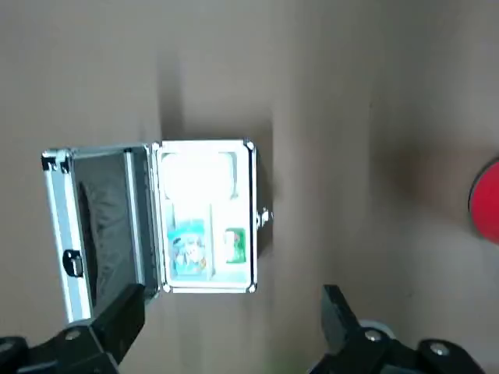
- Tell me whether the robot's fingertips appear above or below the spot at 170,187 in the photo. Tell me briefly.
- In the photo, the robot's fingertips are below the spot at 170,187.
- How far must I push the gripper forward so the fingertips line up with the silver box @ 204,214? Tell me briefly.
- Approx. 14.1 in.
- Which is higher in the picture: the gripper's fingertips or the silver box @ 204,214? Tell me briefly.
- The silver box @ 204,214 is higher in the picture.
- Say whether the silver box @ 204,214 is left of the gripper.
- yes
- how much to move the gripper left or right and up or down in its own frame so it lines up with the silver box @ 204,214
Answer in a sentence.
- It's 3.0 in left and 1.4 in down in the gripper's frame.
